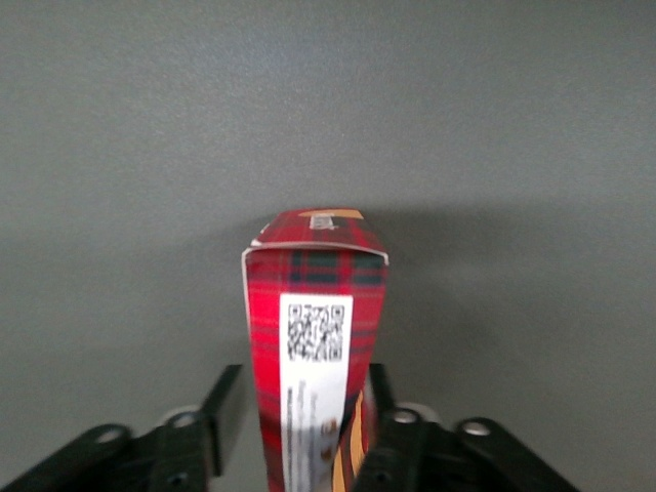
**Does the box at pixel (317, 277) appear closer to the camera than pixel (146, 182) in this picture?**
yes

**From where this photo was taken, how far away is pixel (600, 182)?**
It's 20.7 centimetres away.

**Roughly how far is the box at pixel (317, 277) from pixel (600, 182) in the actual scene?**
Estimated: 18.1 centimetres.

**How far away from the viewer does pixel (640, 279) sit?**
Depth: 21.7 centimetres.

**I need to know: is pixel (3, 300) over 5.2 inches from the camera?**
yes

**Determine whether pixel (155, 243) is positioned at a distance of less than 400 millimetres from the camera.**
yes

